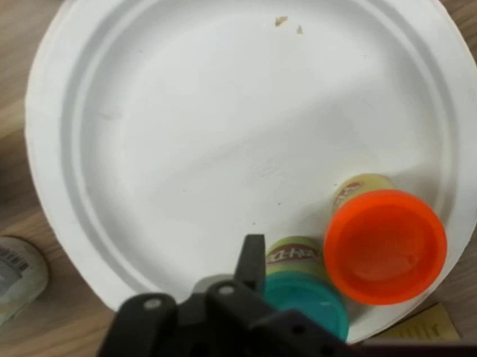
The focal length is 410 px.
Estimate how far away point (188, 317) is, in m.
0.111
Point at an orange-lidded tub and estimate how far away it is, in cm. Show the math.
Location: (385, 248)
Edge pixels: (340, 290), (426, 204)
Size in pixels = √((426 - 340)² + (290 - 204)²) = 122 px
Actual size ≈ 5.0 cm
Depth = focal length · actual size / size in pixels = 410 · 5.0 / 122 = 16.8 cm
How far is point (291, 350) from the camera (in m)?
0.085
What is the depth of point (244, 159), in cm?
21.4
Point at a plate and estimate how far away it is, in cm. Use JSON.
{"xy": [252, 116], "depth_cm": 20.6}
